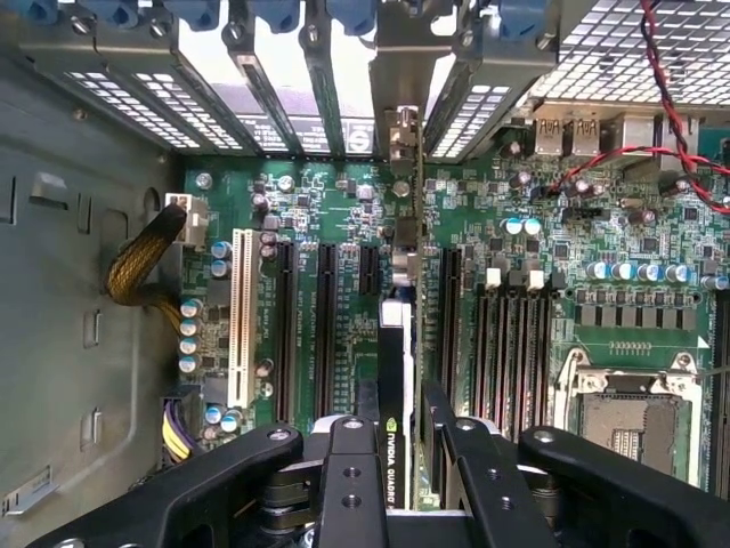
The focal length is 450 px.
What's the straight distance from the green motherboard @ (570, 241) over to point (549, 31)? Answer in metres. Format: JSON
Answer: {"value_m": 0.133}
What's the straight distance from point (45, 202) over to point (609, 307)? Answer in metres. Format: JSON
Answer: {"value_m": 0.243}
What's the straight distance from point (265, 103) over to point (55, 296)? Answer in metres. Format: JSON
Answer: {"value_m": 0.096}
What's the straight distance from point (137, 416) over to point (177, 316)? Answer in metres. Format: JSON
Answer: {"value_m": 0.050}
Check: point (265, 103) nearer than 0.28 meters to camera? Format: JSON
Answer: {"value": true}
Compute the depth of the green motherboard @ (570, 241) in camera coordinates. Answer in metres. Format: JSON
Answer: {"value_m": 0.228}
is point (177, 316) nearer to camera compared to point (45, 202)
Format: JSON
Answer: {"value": false}
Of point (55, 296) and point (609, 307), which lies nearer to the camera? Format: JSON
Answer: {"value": "point (55, 296)"}
